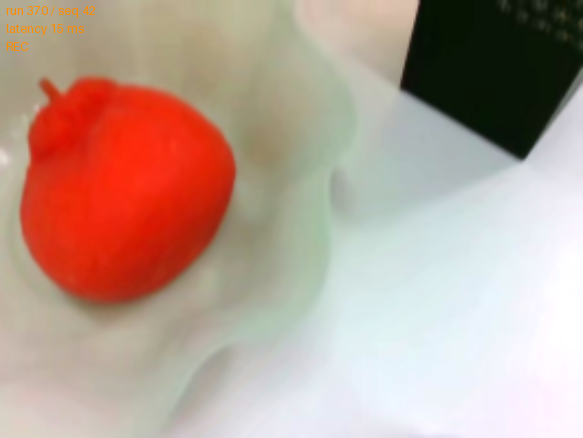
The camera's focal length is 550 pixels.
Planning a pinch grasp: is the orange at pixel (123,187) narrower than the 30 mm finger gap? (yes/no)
no

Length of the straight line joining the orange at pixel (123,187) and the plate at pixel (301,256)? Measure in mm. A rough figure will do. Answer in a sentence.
It's about 91 mm.

